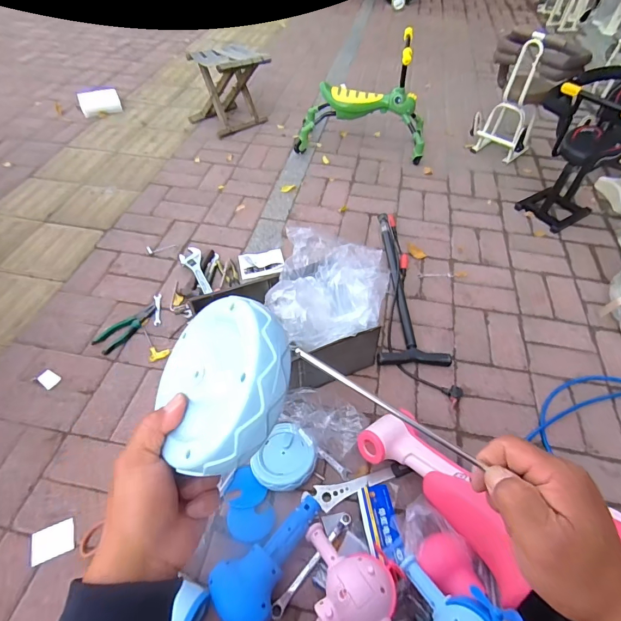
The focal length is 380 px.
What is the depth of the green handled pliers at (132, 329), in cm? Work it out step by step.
Edges: (92, 345), (153, 305)
True span across the line of sight: about 20.7 cm
Span in pixels = sqrt((153 - 92)^2 + (345 - 305)^2) = 73 px
Distance = focal length * true span / span in pixels = 380 * 20.7 / 73 = 107.8 cm
